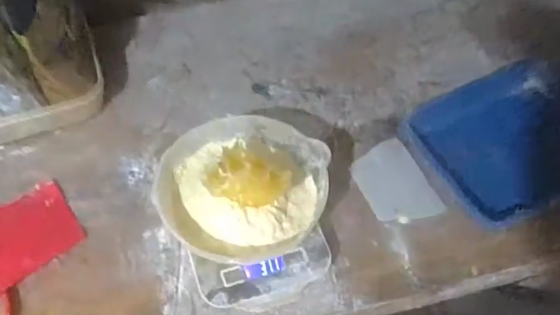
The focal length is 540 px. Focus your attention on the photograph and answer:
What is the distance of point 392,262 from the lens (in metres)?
0.567

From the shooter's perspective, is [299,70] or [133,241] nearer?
[133,241]

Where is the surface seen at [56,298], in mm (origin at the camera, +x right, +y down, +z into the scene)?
(-232, 147, 547)

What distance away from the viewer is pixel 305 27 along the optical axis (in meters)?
0.778

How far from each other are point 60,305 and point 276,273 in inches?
8.90

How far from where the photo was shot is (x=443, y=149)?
64.7cm

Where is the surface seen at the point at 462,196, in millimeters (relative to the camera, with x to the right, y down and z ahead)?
(207, 46, 613)

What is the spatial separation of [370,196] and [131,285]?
0.931ft

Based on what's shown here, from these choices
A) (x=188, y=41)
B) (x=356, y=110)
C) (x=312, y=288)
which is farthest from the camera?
(x=188, y=41)

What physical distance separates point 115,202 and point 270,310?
225mm

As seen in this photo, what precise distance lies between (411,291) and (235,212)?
7.83 inches

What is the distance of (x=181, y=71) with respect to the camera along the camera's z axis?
745mm

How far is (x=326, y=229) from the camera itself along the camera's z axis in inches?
23.50

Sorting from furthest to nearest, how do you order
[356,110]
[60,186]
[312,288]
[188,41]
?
[188,41], [356,110], [60,186], [312,288]

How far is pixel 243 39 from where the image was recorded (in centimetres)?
77.0

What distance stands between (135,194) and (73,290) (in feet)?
0.432

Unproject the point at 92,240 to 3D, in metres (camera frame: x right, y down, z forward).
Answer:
(-0.210, 0.093, 0.595)

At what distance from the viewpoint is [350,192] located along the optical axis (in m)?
0.626

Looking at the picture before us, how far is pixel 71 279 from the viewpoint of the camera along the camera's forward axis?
0.560m

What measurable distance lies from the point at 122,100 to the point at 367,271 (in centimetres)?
38.5

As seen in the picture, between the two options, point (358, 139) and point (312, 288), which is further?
point (358, 139)

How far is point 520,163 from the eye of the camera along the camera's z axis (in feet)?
2.081

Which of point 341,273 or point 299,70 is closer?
point 341,273
